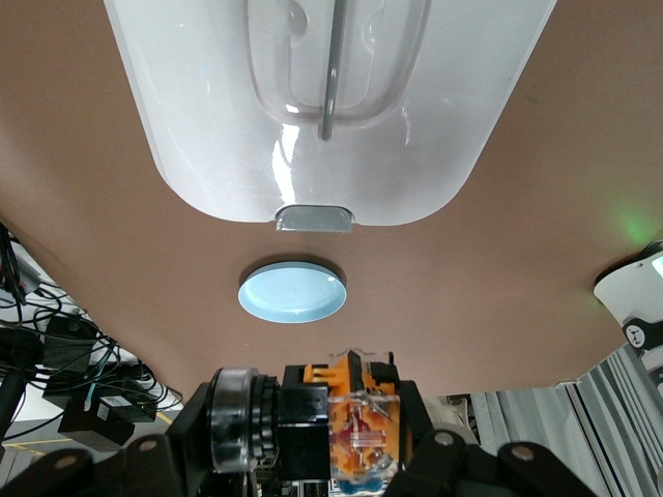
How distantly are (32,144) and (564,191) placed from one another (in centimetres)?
64.7

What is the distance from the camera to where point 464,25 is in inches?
8.51

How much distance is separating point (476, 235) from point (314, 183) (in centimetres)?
37.6

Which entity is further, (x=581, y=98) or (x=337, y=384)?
(x=581, y=98)

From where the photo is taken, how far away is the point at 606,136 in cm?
46.7

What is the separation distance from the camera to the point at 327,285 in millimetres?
676

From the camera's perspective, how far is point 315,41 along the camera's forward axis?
220 millimetres

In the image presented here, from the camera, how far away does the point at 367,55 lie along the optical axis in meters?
0.228

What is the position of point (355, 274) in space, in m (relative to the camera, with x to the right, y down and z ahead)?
(0.036, 0.041, 0.664)

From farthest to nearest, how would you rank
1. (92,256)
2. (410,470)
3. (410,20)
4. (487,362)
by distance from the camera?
(487,362)
(92,256)
(410,20)
(410,470)

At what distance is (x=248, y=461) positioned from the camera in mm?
131

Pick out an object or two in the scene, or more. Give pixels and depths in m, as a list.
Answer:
- lid [207,124]: 0.255 m
- switch [357,414]: 0.133 m

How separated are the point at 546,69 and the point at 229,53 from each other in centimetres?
33.1

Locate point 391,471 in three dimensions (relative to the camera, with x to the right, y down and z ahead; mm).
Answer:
(20, 76, 137)

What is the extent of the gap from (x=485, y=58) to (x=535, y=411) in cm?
215.4

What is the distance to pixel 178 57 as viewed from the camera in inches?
8.71

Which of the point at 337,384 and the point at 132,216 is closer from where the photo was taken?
the point at 337,384

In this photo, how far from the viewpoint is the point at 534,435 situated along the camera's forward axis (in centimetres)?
193.4
